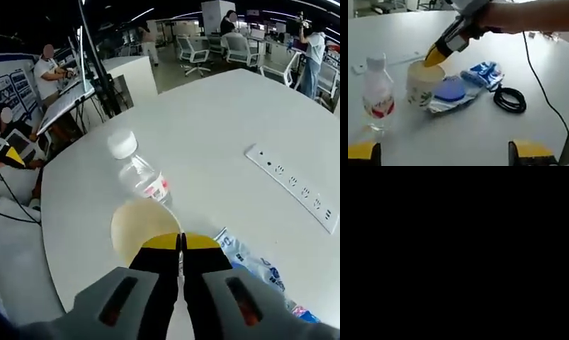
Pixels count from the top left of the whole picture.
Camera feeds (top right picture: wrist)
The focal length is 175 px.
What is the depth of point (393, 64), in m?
0.58
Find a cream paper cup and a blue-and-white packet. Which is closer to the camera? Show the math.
Cream paper cup: pixel (420, 87), depth ≈ 30.4 cm
Blue-and-white packet: pixel (460, 91), depth ≈ 49.1 cm
Comparison: 30.4 < 49.1
Closer to the camera: cream paper cup
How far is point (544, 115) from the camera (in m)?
0.47
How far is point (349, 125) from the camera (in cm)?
32.9
